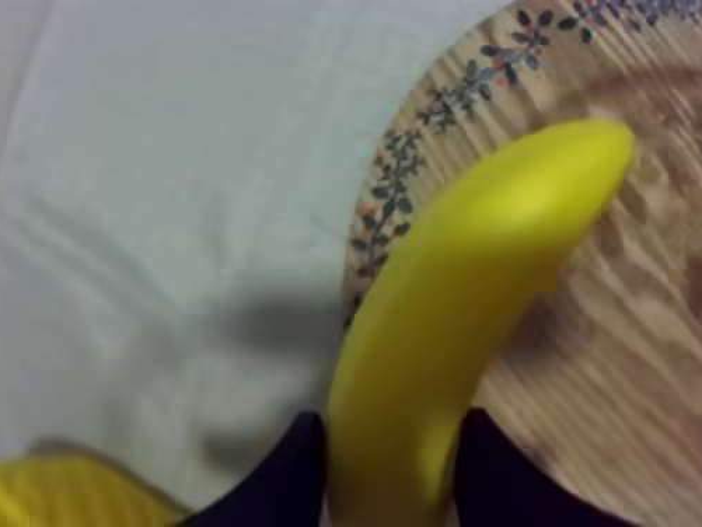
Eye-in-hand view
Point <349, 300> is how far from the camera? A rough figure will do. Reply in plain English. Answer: I'd say 28 cm.
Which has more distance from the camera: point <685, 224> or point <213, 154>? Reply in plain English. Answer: Point <213, 154> is further.
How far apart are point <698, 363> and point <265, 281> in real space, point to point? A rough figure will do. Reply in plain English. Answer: Straight line: 23 cm.
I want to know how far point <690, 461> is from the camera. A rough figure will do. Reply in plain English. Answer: It's roughly 23 cm from the lens.
